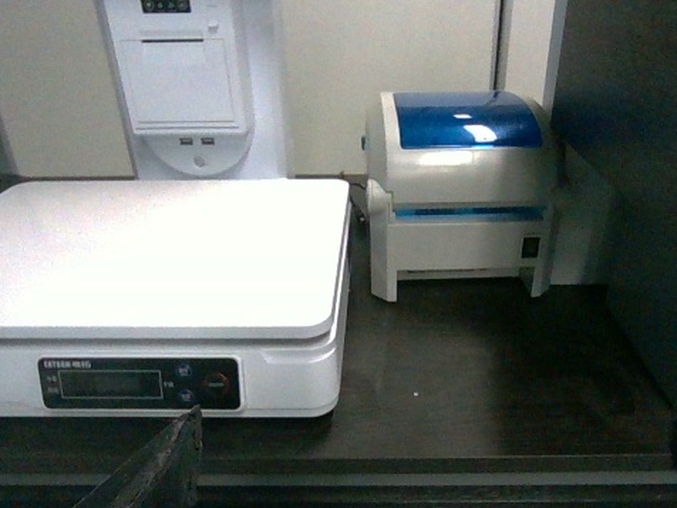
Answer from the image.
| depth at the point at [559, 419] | 15.5 inches |
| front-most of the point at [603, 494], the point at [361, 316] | The point at [603, 494] |
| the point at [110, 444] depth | 15.3 inches |
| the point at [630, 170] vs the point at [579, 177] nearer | The point at [630, 170] |
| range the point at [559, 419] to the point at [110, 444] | 12.2 inches |
